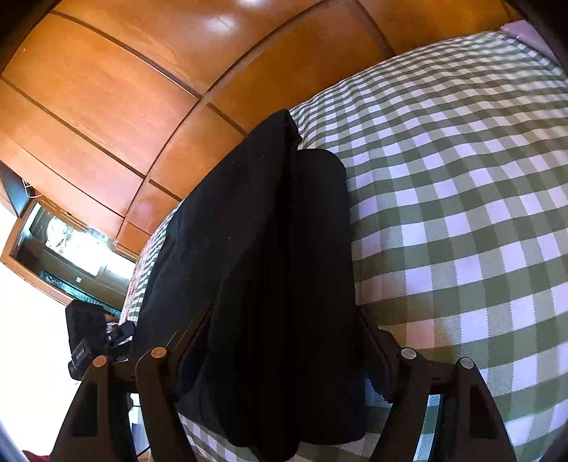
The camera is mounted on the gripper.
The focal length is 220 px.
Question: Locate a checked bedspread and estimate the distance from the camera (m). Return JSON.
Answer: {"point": [463, 213], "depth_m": 0.09}

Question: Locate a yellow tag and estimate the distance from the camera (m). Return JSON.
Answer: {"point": null, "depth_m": null}

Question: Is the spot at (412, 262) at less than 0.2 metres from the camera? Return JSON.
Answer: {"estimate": true}

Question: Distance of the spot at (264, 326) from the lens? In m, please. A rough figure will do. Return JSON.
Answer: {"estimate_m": 0.10}

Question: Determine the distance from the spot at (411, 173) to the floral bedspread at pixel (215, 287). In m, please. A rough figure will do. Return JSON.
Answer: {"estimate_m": null}

